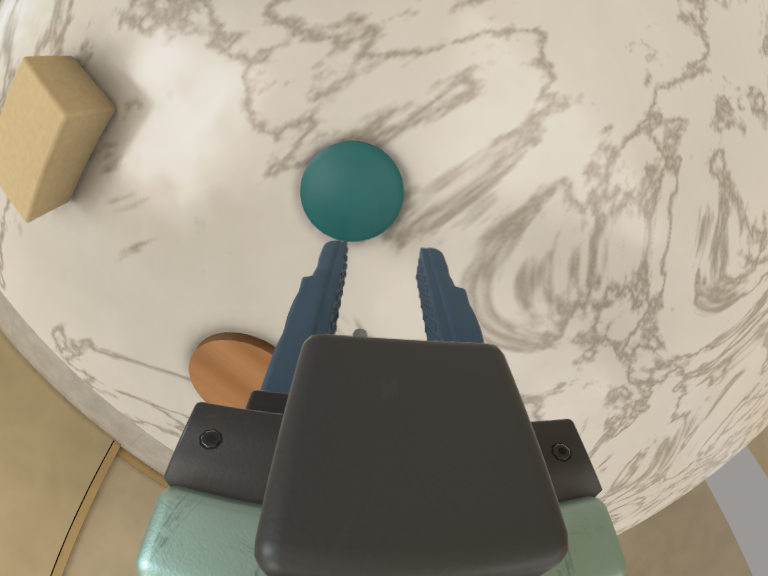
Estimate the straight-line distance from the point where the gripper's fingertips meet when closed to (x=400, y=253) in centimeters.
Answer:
5.1

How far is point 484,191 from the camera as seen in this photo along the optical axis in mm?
198

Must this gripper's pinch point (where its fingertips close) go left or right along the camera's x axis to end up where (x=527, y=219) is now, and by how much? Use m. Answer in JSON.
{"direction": "right", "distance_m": 0.093}

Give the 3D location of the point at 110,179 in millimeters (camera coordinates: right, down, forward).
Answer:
(-193, -77, 182)

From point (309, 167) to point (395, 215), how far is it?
0.057 meters

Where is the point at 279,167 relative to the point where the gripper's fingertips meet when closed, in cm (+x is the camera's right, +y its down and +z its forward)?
(-6.1, -5.7, 2.0)

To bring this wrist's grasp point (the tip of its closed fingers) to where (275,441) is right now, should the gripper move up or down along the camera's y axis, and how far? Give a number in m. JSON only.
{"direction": "down", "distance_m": 0.041}

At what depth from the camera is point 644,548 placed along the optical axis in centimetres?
199.1

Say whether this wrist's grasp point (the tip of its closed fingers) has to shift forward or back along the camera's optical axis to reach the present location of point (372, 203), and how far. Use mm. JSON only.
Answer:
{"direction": "forward", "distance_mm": 24}

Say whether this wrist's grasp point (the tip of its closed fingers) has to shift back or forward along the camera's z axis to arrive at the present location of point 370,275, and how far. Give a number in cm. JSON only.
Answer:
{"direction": "forward", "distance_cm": 5.6}

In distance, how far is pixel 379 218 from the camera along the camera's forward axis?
0.644 feet

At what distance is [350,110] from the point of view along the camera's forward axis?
0.570 ft

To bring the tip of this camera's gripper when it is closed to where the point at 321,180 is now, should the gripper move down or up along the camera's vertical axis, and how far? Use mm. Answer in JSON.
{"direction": "up", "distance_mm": 46}

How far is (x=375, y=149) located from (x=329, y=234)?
0.057 metres

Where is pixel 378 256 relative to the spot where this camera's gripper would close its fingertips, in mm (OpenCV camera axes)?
(-3, -6, 50)

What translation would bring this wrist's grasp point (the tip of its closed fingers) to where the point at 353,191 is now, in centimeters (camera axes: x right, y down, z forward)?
(-1.6, -4.0, 2.0)

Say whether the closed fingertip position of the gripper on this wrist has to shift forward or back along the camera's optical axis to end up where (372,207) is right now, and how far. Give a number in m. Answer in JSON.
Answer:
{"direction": "forward", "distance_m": 0.025}

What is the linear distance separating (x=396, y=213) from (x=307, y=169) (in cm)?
5.7

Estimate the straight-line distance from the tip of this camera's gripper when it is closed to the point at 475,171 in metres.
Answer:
0.081

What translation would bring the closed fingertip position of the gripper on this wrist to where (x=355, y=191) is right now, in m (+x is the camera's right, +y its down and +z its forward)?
(-0.015, -0.040, 0.020)
